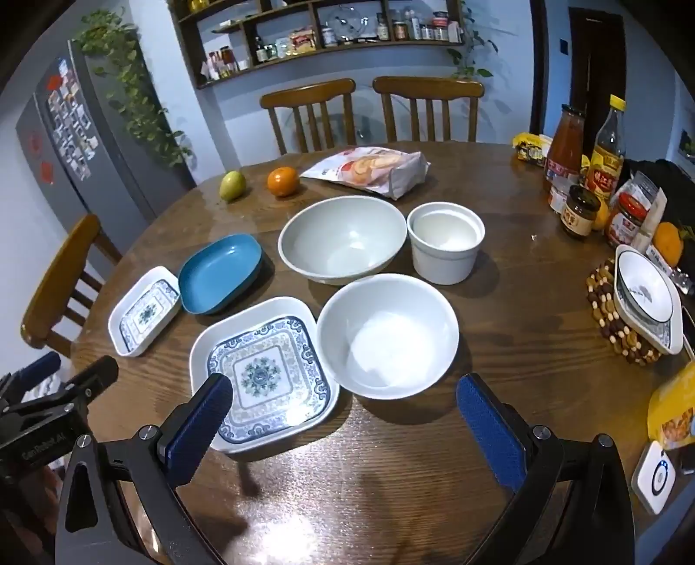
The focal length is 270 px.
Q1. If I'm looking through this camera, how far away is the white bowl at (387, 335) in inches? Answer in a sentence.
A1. From where the picture was taken, the white bowl at (387, 335) is about 10.1 inches away.

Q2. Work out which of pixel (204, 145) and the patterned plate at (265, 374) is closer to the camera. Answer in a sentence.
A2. The nearer to the camera, of pixel (204, 145) and the patterned plate at (265, 374), is the patterned plate at (265, 374).

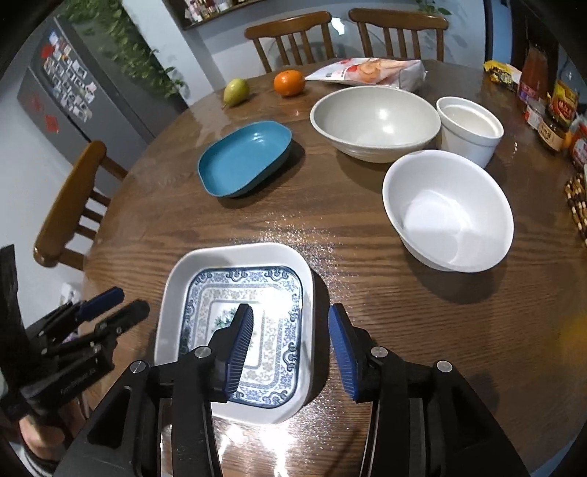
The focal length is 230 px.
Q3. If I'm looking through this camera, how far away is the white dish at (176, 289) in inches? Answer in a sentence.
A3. From where the picture was taken, the white dish at (176, 289) is about 8.1 inches away.

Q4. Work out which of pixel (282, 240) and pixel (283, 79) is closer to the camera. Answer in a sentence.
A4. The nearer to the camera, of pixel (282, 240) and pixel (283, 79), is pixel (282, 240).

